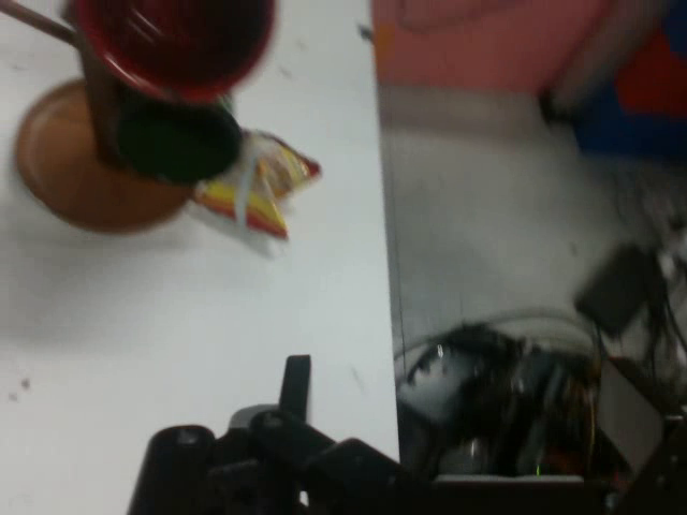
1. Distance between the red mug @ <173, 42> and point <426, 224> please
~0.91 meters
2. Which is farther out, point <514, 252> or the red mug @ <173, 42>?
point <514, 252>
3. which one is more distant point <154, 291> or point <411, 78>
point <411, 78>
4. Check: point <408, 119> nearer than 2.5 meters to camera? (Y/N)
Y
